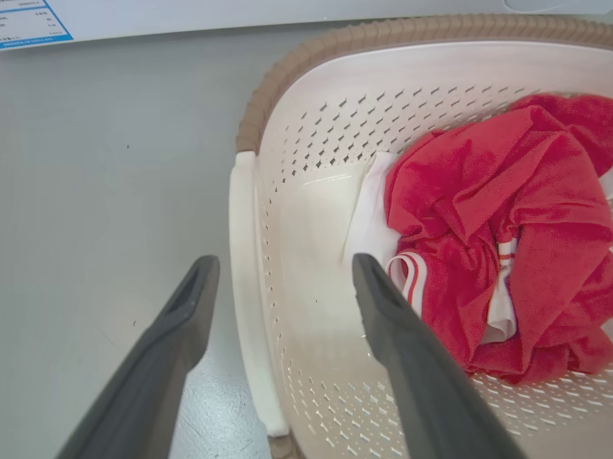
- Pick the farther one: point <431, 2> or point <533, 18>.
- point <431, 2>
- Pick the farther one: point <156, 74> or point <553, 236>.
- point <156, 74>
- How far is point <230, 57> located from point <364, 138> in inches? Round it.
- approximately 6 inches
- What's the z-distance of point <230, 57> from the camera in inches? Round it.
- approximately 12 inches
